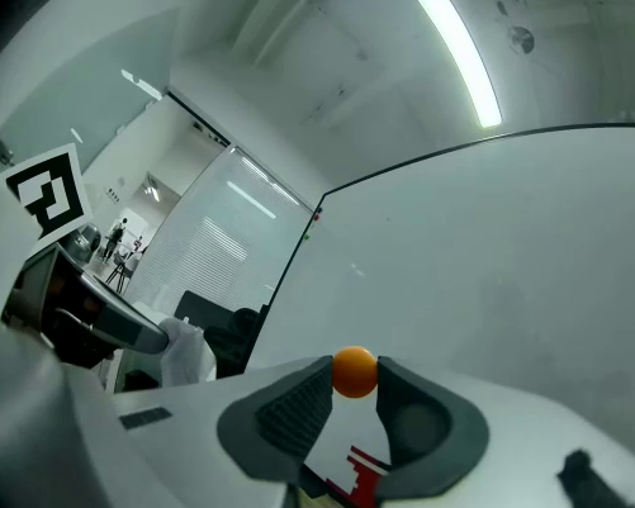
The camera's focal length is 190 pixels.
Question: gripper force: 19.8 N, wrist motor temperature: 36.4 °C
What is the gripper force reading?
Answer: 19.8 N

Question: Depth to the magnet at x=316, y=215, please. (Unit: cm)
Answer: 85

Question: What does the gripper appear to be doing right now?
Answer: It seems to be picking up or holding a small ball between its fingertips.

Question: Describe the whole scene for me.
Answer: A dark two-fingered gripper is over a white surface with a small round object between its tips, and something red and white lies below it. A large whiteboard-like panel fills the right side, while a black-and-white square marker and a glass-walled office area are on the left. The view is tilted, with a bright strip light on the ceiling.

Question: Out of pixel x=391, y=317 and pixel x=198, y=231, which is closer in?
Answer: pixel x=391, y=317

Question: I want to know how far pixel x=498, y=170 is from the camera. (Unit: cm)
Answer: 31

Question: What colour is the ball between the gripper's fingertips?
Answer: The ball is orange.

